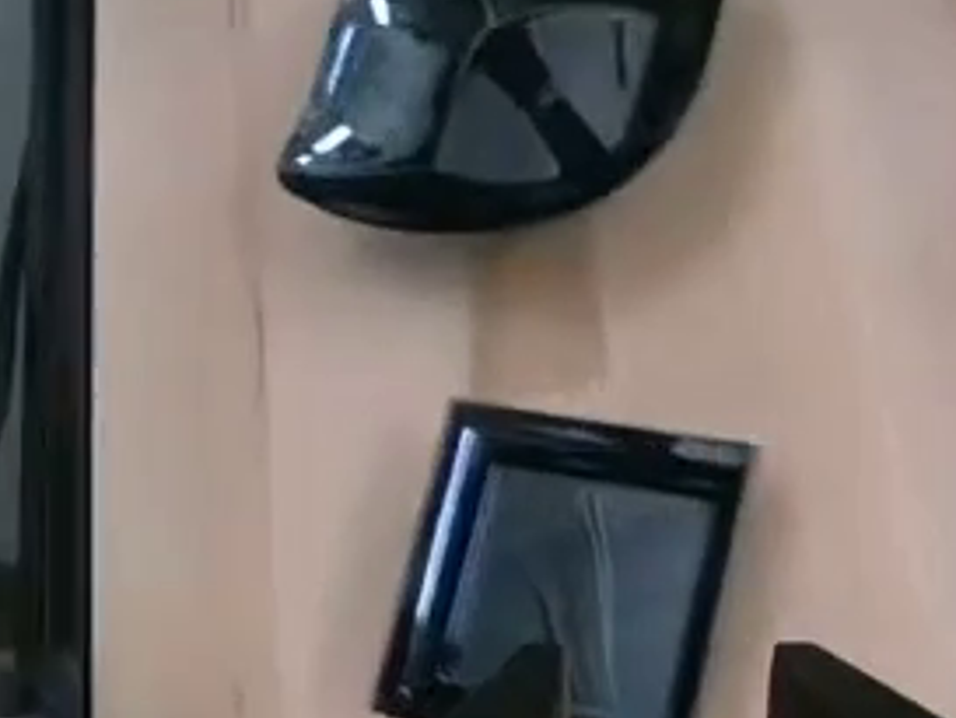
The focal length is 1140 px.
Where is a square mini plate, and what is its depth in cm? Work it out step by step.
Location: (579, 509)
Edges: (415, 551), (712, 619)
Size in the image = sqrt((712 - 415)**2 + (619 - 551)**2) = 305 px
Physical size ~ 6.0 cm
Distance from the camera = focal length * physical size / size in the image = 1140 * 6.0 / 305 = 22.4 cm
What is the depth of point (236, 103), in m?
0.285
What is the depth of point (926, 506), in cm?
20.3
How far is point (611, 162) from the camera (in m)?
0.224
